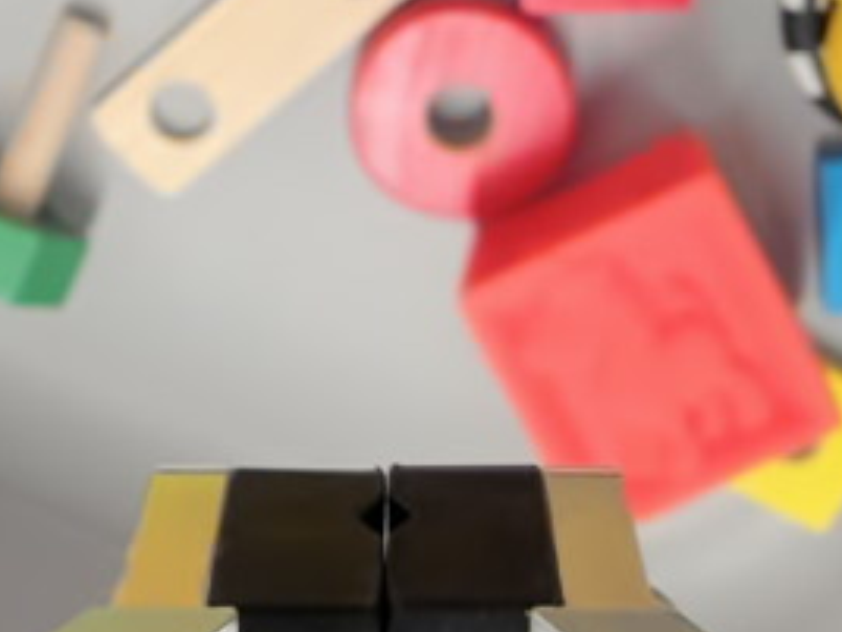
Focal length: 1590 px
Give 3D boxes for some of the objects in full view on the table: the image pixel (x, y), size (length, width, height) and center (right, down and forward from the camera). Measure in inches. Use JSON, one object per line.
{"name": "red square block", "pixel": [633, 319], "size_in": [2.2, 2.1, 2.4], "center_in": [1.7, -0.2, 12.7]}

